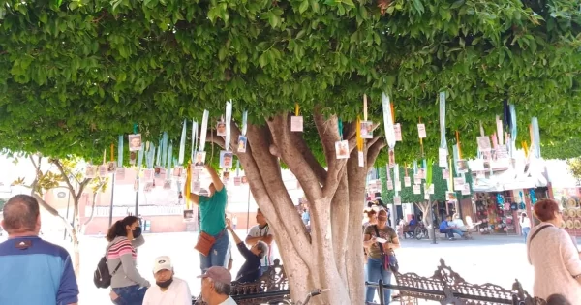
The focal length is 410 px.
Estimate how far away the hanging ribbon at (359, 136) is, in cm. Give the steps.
Opposite edges: (358, 116), (360, 151)
Physical size ≈ 39.1 cm
Size in pixels = √((360 − 358)² + (151 − 116)²) = 35 px
Distance from the camera = focal length × physical size / size in pixels = 410 × 39.1 / 35 = 458.0 cm
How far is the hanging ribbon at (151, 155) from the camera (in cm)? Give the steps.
Opposite edges: (151, 143), (149, 168)
Physical size ≈ 33.9 cm
Size in pixels = √((151 − 149)² + (168 − 143)²) = 25 px
Distance from the camera = focal length × physical size / size in pixels = 410 × 33.9 / 25 = 556.0 cm
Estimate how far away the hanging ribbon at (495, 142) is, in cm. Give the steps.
Opposite edges: (493, 132), (495, 149)
Physical size ≈ 23.6 cm
Size in pixels = √((495 − 493)² + (149 − 132)²) = 17 px
Distance from the camera = focal length × physical size / size in pixels = 410 × 23.6 / 17 = 569.2 cm
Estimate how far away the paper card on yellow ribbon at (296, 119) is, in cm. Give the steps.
Opposite edges: (296, 103), (296, 131)
Physical size ≈ 29.5 cm
Size in pixels = 131 − 103 = 28 px
Distance from the camera = focal length × physical size / size in pixels = 410 × 29.5 / 28 = 432.0 cm
